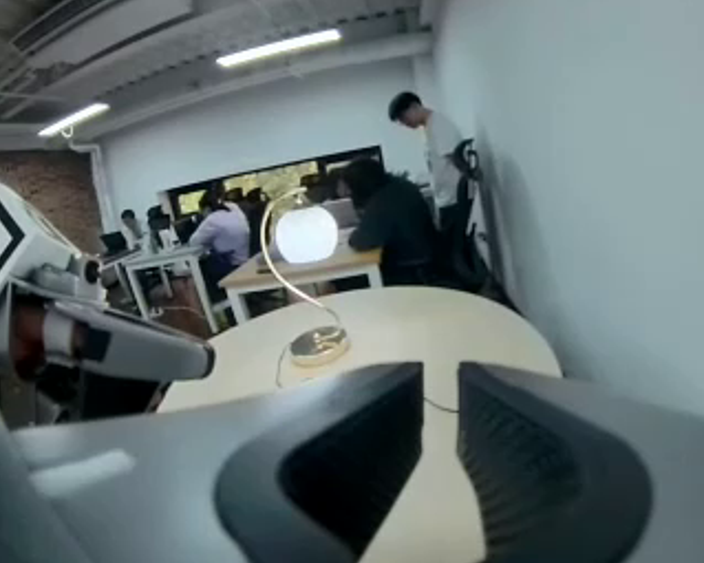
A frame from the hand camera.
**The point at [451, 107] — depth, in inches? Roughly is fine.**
Roughly 107 in.

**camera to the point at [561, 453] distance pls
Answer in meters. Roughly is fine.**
Maybe 0.06 m.

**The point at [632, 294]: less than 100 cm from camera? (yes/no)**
Yes

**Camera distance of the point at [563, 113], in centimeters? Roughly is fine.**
About 80 cm.

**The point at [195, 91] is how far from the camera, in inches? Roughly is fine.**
It's roughly 142 in from the lens.

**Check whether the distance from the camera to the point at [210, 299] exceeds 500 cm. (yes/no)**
No

